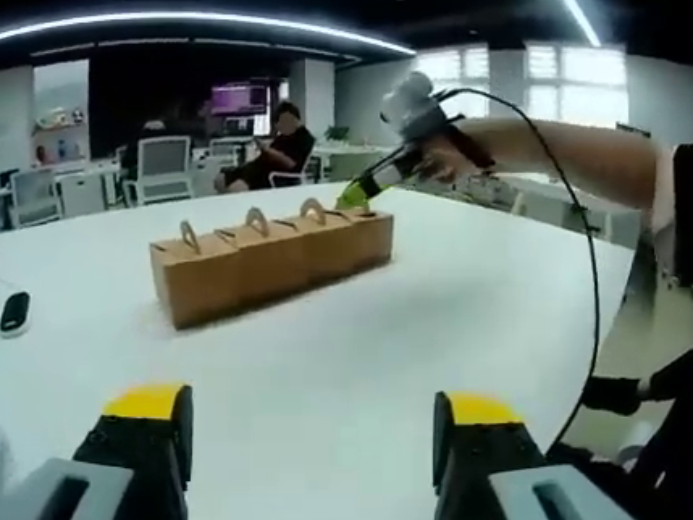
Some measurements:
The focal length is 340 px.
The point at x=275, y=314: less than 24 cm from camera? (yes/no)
No.
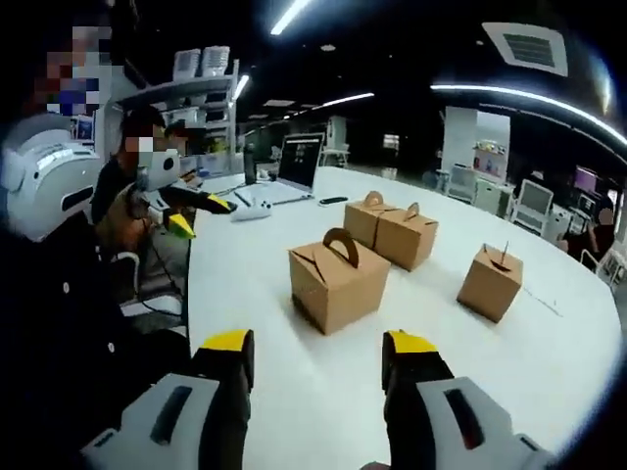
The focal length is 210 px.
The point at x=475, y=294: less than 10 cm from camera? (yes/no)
No.
